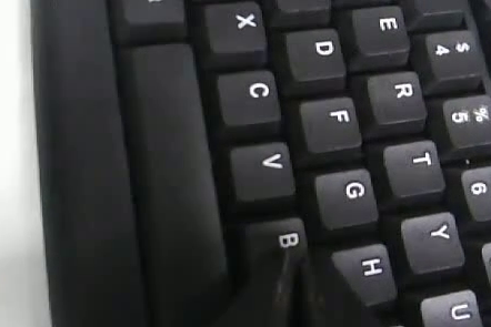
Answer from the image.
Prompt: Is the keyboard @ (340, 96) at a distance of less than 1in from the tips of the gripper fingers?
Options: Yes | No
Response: No

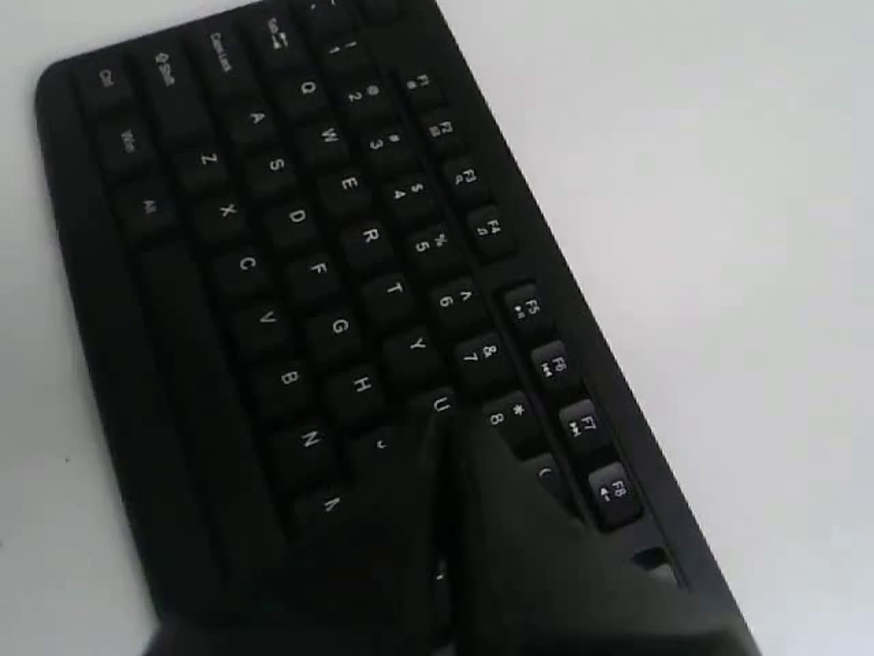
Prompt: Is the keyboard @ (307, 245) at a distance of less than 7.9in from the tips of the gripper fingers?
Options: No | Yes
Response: Yes

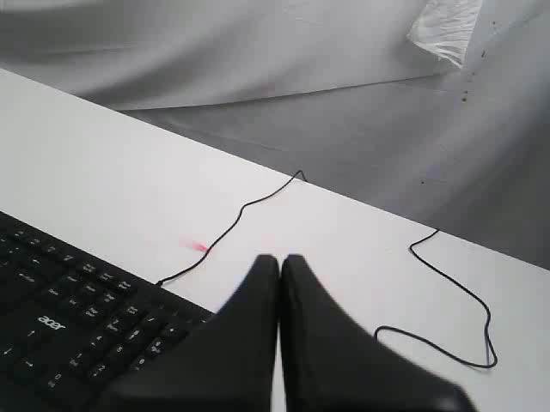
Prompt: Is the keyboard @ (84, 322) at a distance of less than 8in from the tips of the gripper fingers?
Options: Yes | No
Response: No

